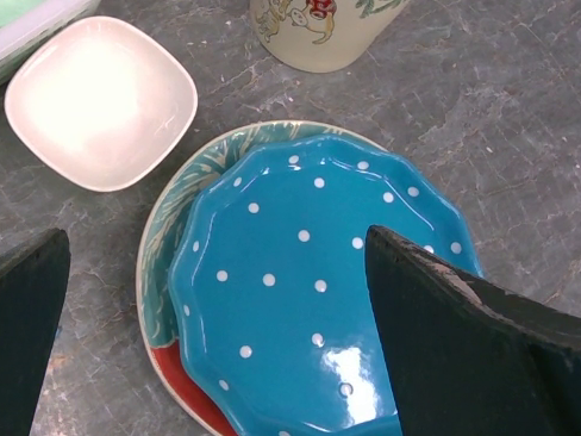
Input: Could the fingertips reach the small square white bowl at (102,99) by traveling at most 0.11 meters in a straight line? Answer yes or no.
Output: no
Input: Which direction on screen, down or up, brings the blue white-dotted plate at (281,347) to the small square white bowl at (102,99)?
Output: up
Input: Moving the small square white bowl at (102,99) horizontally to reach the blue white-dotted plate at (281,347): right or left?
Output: right
